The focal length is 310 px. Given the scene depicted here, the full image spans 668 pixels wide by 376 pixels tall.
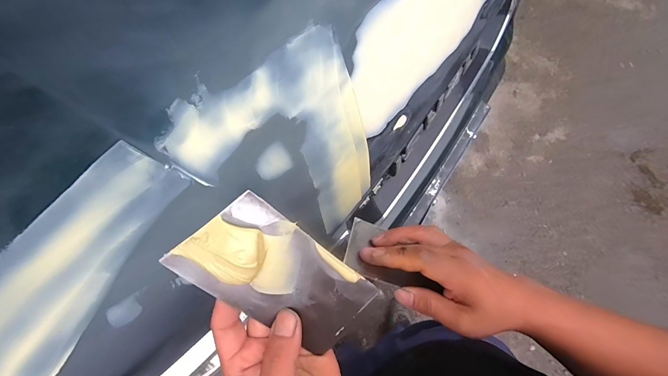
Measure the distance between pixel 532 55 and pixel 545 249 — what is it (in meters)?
1.04

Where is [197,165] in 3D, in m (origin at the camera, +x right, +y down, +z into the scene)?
(-0.139, -0.023, 0.314)

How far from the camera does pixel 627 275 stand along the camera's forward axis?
1.34 meters

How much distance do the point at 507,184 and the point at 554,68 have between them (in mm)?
744

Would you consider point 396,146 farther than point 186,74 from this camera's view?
Yes

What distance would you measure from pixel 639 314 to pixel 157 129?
183.2 centimetres

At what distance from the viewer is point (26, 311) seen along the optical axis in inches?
11.14

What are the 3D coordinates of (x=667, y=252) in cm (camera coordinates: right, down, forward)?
(150.4, 29.2, 138.6)

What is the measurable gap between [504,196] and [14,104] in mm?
1572

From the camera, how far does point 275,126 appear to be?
0.34 metres

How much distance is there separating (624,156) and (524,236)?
711mm

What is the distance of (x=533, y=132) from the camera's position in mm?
1533

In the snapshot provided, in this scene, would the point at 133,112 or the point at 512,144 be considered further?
the point at 512,144

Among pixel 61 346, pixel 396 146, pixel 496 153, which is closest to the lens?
pixel 61 346

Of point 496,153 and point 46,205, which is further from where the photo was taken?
point 496,153

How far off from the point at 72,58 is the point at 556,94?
77.43 inches

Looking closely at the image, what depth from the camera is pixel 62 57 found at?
0.30 meters

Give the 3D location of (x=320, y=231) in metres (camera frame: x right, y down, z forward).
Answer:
(-0.016, 0.054, 0.378)

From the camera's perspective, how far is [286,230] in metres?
0.20

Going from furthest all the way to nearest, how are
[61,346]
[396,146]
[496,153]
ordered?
1. [496,153]
2. [396,146]
3. [61,346]

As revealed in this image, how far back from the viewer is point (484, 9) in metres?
0.48

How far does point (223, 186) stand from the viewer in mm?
319

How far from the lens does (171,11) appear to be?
0.33m
